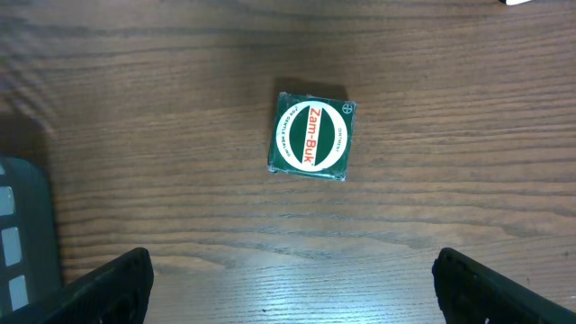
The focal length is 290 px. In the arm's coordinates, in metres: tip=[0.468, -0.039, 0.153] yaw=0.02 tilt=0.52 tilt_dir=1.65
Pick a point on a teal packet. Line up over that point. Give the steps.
Teal packet: at (310, 143)
Going straight down, the gripper lands at: (295, 211)
Error right in the image ≈ 0.012 m
Error up in the image ≈ 0.056 m
Image right, in the arm's axes = (cos(yaw), sin(yaw)) = (cos(0.02), sin(0.02)) = (1.000, 0.020)
Image up, in the arm's axes = (-sin(yaw), cos(yaw)) = (-0.020, 1.000)
Move = error right × image right + error up × image up = 0.012 × (1.000, 0.020) + 0.056 × (-0.020, 1.000) = (0.011, 0.056) m
Goal = tip + move = (0.468, -0.039) + (0.011, 0.056) = (0.479, 0.017) m
Length of the move = √(0.011² + 0.056²) = 0.057 m
Lined up before moving (within 0.02 m)? 0.057 ≥ 0.02, so no
